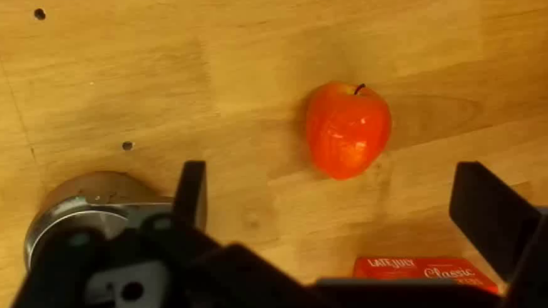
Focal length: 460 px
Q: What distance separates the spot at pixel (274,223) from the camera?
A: I'd say 47.9 cm.
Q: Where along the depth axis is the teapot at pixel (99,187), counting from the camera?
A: 37.6 cm or so.
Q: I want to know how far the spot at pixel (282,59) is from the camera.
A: Roughly 42.3 cm from the viewpoint.
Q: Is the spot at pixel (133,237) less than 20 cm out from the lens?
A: yes
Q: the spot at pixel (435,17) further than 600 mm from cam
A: no
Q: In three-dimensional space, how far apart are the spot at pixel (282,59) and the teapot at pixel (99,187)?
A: approx 19.7 cm
